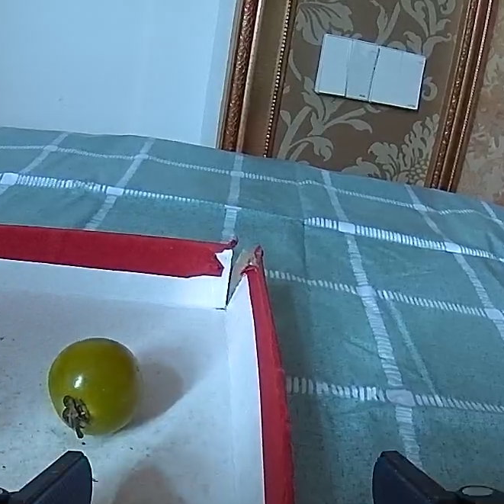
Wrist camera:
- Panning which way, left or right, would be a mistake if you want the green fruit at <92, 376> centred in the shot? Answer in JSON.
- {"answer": "right"}
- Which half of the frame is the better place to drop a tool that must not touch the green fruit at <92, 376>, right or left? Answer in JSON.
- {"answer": "right"}
